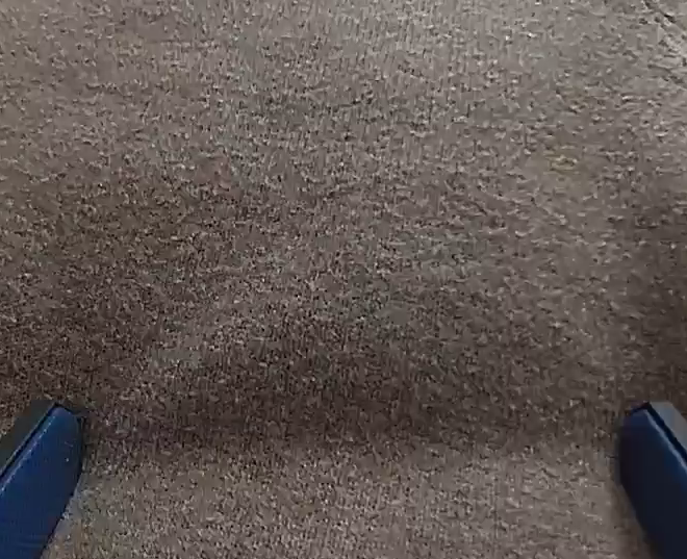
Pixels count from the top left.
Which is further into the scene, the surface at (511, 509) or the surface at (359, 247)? the surface at (359, 247)
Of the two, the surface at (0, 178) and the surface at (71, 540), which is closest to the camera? the surface at (71, 540)
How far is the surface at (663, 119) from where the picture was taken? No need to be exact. 147 mm
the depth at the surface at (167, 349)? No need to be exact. 122 mm
